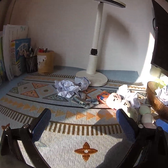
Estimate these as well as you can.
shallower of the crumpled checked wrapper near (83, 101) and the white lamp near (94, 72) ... crumpled checked wrapper
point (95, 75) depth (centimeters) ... 40.5
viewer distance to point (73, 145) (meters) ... 0.121
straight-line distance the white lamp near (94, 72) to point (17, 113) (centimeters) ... 37.6
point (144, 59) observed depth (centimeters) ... 42.8
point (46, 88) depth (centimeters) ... 28.2
